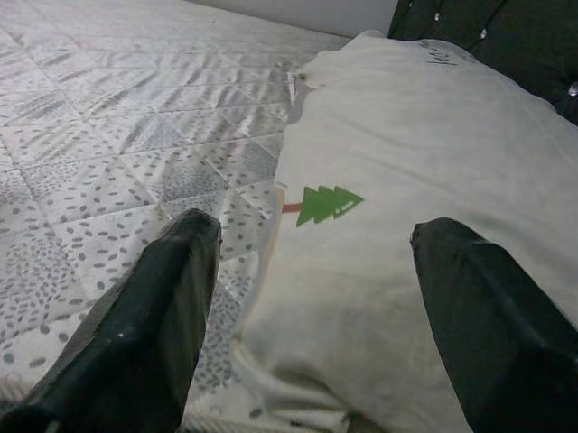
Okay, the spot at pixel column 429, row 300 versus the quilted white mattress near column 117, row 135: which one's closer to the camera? The spot at pixel column 429, row 300
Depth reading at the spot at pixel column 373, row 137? 300 millimetres
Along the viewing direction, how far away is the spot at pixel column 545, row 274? 208 millimetres
